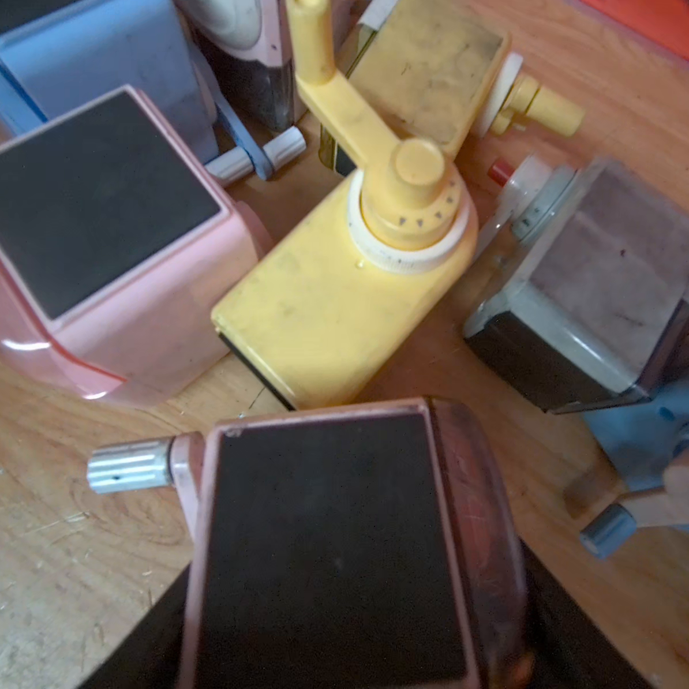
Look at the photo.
To crop this photo so the yellow pencil sharpener at pixel (426, 62) stays in but the pink pencil sharpener at pixel (87, 240) is cut off, which side should I trim from, right or left?
=> Left
To have a horizontal scan of the image reach the pink pencil sharpener at pixel (87, 240) before the yellow pencil sharpener at pixel (426, 62), should it begin at the right or left edge?
=> Left
